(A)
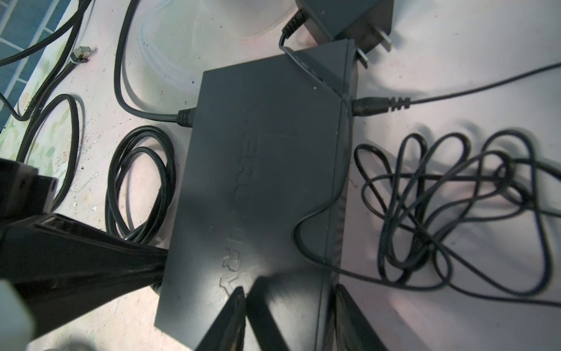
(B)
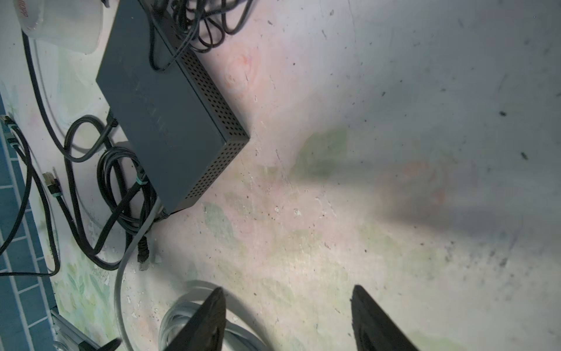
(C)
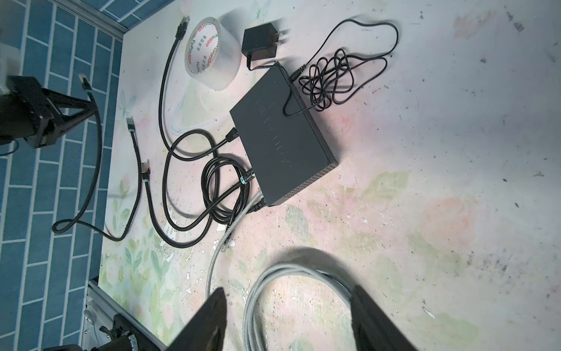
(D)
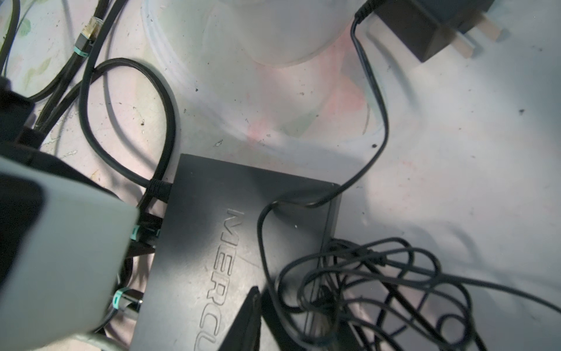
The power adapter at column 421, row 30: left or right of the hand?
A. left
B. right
B. right
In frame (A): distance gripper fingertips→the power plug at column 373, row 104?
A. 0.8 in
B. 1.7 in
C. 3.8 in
C. 3.8 in
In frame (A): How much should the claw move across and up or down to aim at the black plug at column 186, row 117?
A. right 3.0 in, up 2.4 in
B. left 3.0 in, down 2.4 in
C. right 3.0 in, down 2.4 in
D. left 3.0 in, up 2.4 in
D. left 3.0 in, up 2.4 in
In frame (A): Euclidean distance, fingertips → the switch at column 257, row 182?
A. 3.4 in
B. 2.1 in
B. 2.1 in
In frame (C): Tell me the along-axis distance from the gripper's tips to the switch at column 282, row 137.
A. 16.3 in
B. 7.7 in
B. 7.7 in
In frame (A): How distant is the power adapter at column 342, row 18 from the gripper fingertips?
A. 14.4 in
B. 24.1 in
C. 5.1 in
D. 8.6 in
C. 5.1 in
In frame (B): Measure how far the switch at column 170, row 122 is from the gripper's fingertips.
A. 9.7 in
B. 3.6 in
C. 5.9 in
C. 5.9 in
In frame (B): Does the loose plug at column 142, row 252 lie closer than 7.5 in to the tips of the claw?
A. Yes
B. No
B. No
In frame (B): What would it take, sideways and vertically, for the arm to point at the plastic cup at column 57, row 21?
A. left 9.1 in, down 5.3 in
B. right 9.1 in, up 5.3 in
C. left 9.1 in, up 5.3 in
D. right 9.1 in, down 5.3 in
C. left 9.1 in, up 5.3 in
